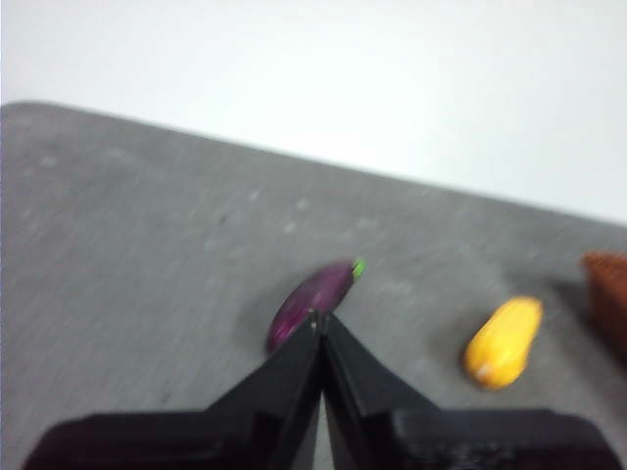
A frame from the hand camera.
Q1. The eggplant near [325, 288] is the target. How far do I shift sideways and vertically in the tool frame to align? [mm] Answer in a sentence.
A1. You'd move 4 millimeters right and 100 millimeters down.

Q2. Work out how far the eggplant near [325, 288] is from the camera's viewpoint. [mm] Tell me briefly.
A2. Looks like 371 millimeters.

